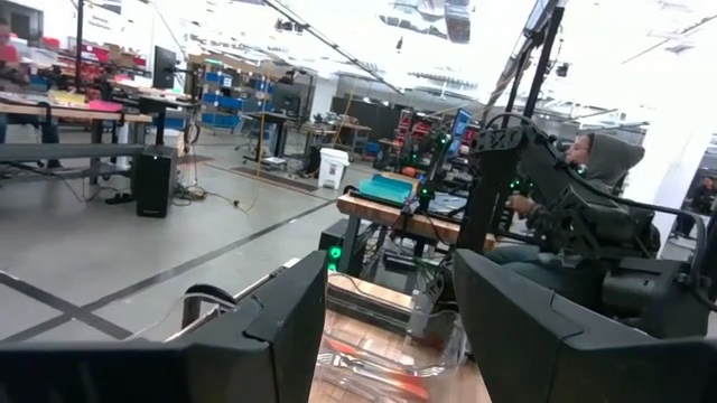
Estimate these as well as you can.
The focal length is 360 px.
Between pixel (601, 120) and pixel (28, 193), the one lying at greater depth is pixel (601, 120).
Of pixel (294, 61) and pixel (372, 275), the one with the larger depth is pixel (294, 61).
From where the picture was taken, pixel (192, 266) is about 2.6 m away.
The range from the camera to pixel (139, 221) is 3.2 m.
